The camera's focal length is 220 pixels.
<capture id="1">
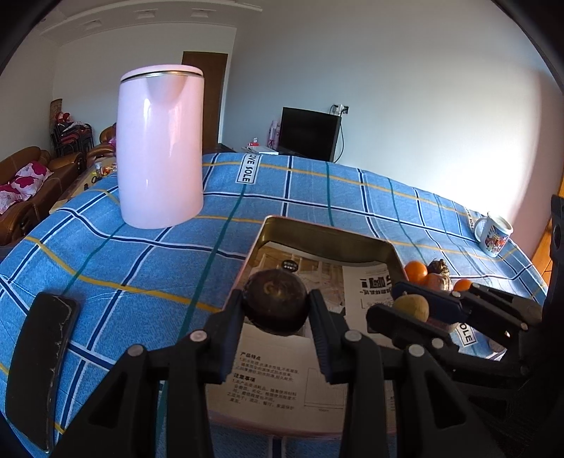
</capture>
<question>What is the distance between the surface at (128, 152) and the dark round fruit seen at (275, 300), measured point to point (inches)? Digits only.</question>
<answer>9.9</answer>
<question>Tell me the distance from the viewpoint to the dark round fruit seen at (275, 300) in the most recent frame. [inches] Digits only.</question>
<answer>4.1</answer>
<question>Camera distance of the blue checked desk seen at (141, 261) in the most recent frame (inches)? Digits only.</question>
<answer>8.0</answer>
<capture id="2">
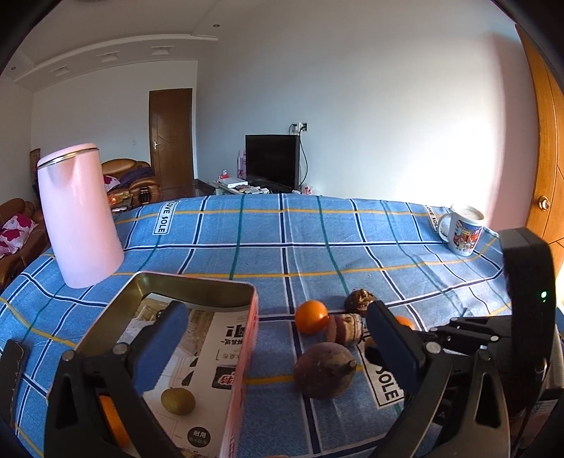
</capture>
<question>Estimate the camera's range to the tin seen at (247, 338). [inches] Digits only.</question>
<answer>6.2</answer>
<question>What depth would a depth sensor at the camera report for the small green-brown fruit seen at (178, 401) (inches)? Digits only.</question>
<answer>4.6</answer>
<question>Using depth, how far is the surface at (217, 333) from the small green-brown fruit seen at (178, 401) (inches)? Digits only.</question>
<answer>3.6</answer>
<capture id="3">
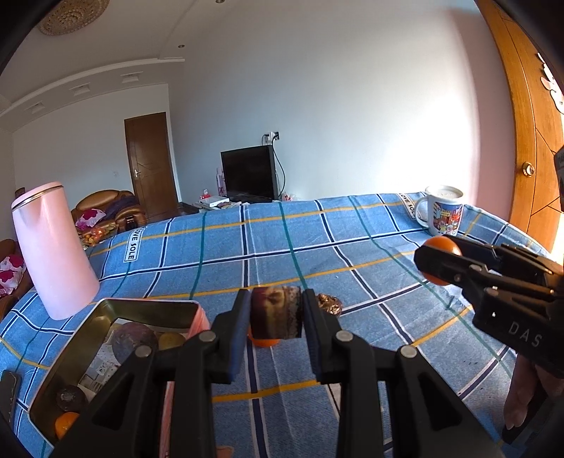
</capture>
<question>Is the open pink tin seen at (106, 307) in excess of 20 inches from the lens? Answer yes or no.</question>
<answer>no</answer>
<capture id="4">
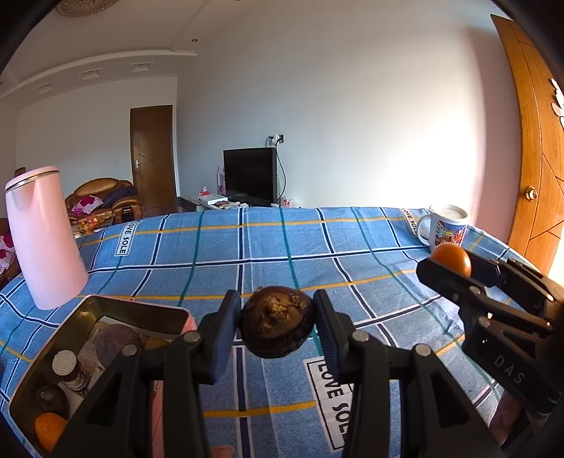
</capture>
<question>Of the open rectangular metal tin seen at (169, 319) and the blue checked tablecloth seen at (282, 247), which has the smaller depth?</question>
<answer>open rectangular metal tin</answer>
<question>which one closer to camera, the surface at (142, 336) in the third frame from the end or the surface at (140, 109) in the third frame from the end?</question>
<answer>surface at (142, 336) in the third frame from the end</answer>
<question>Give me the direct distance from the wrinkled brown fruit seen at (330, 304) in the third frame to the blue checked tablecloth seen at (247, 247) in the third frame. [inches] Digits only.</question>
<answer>7.8</answer>
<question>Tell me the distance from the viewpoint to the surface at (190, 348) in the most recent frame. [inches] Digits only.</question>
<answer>2.7</answer>
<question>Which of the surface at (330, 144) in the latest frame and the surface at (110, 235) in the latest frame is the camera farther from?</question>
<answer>surface at (330, 144) in the latest frame</answer>
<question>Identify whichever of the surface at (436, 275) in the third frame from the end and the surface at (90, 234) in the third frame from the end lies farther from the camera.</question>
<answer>surface at (436, 275) in the third frame from the end</answer>
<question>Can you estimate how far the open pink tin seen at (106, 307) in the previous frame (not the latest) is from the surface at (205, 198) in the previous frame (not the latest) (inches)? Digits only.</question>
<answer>91.9</answer>
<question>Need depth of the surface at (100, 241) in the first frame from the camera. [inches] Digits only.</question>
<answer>8.5</answer>
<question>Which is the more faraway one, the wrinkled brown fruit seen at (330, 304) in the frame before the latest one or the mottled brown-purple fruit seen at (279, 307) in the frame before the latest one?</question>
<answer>wrinkled brown fruit</answer>
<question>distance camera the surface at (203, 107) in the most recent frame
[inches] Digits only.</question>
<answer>100.0</answer>
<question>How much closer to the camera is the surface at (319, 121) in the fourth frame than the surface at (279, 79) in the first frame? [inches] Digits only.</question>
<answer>30.0</answer>
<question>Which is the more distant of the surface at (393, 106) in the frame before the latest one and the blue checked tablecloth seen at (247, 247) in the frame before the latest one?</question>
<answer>surface at (393, 106) in the frame before the latest one</answer>
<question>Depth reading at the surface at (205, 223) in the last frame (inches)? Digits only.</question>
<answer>15.2</answer>
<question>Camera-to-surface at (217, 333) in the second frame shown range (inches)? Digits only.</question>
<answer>8.0</answer>
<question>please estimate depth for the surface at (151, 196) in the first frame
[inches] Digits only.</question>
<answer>9.6</answer>
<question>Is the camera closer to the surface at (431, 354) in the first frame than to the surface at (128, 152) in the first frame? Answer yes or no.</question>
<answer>yes</answer>
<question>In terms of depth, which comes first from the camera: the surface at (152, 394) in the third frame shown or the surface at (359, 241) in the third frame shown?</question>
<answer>surface at (152, 394) in the third frame shown</answer>
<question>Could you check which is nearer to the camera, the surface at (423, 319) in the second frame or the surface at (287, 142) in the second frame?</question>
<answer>surface at (423, 319) in the second frame</answer>
